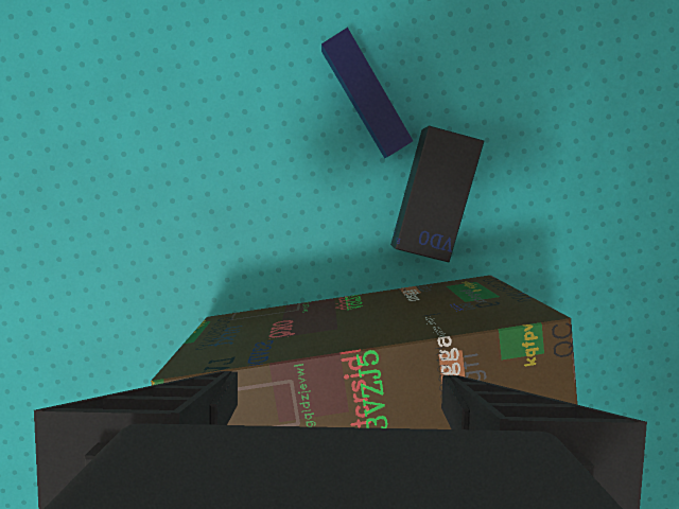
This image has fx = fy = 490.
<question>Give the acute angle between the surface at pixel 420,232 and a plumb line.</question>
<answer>90°</answer>
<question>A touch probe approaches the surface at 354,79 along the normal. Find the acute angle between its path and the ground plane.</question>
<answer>90°</answer>
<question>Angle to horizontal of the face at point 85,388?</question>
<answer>0°</answer>
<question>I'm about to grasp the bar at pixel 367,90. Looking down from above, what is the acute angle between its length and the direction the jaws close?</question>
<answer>57°</answer>
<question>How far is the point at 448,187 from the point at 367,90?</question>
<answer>7.5 cm</answer>
